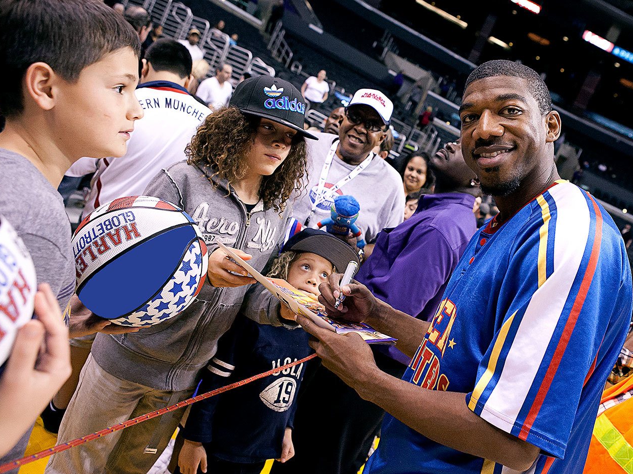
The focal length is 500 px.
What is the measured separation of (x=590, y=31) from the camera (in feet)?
70.9

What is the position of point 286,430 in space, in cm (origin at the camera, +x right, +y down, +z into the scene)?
(-15, 93, 240)

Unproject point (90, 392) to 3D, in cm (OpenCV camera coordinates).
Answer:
(-90, 62, 199)

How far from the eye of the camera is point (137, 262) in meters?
1.52

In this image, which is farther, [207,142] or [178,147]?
[178,147]

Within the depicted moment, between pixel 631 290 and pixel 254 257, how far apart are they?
1.38 metres

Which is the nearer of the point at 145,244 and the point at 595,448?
the point at 145,244

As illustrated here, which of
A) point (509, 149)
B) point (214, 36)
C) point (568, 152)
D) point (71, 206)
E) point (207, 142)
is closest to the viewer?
point (509, 149)

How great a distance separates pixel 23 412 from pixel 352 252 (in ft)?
5.87

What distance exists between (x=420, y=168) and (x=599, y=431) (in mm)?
2846

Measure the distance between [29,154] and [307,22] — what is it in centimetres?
2001

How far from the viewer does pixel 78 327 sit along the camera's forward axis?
1521 millimetres

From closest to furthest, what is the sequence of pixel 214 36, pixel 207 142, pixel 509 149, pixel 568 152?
1. pixel 509 149
2. pixel 207 142
3. pixel 214 36
4. pixel 568 152

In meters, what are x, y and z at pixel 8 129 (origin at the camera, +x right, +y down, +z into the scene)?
(-0.68, -0.24, 1.11)

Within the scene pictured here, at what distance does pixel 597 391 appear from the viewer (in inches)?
49.8

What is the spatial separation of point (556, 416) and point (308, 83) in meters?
13.0

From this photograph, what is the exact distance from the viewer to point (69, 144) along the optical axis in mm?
1163

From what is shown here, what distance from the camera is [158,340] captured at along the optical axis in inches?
77.4

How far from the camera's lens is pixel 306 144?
2.32 metres

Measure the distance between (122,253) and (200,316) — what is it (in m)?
0.59

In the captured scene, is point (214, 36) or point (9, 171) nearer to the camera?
point (9, 171)

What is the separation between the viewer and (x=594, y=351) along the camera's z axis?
1133 mm

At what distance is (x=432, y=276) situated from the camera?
2433mm
